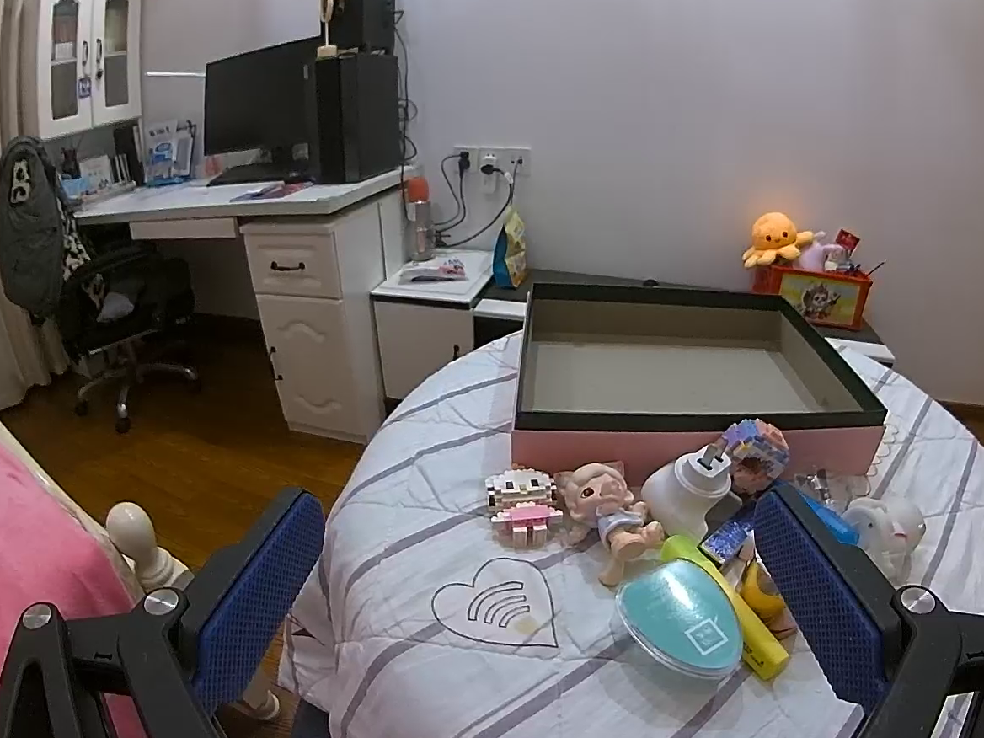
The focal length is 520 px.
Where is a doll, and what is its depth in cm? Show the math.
Location: (596, 494)
Edge pixels: (570, 543), (634, 495)
Apparent size = √((634 - 570)² + (543 - 495)²) = 80 px
Physical size ≈ 4.9 cm
Distance from the camera = focal length · physical size / apparent size = 520 · 4.9 / 80 = 31.9 cm
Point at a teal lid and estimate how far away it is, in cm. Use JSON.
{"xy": [675, 609], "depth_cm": 21.3}
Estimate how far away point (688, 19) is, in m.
1.243
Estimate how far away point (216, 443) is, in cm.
140.0
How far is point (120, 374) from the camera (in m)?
1.496
